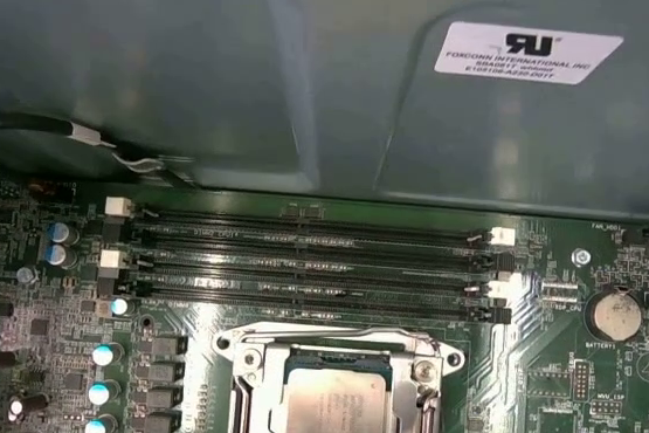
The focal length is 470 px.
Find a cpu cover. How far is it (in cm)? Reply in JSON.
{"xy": [330, 339], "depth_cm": 18.8}
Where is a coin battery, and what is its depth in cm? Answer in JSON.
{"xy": [618, 313], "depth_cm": 18.9}
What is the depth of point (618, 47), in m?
0.081
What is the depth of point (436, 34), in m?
0.082
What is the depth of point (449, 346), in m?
0.190
